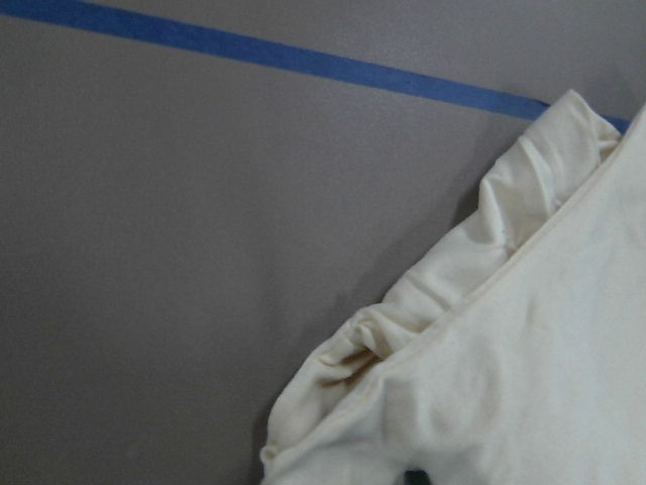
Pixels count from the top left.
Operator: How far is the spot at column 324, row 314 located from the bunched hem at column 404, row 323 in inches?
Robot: The direct distance between the spot at column 324, row 314 and the bunched hem at column 404, row 323 works out to 1.1 in.
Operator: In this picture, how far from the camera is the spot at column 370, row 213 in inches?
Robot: The spot at column 370, row 213 is at a depth of 6.8 in.
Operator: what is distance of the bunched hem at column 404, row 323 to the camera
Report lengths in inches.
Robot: The depth of the bunched hem at column 404, row 323 is 6.1 in.
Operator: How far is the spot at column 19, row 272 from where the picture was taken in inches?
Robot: The camera sees the spot at column 19, row 272 at a depth of 5.3 in.
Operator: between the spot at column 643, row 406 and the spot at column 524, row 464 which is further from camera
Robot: For the spot at column 643, row 406 versus the spot at column 524, row 464, the deeper object is the spot at column 643, row 406.
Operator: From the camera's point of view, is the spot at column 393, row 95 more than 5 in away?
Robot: yes
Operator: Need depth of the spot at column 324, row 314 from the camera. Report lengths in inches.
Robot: By my estimate, the spot at column 324, row 314 is 6.4 in from the camera.
